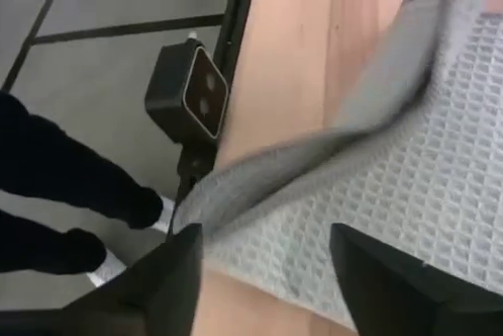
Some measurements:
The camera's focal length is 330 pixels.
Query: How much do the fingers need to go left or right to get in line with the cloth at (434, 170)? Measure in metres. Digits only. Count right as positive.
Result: 0.09
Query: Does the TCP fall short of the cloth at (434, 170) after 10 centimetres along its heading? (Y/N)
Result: N
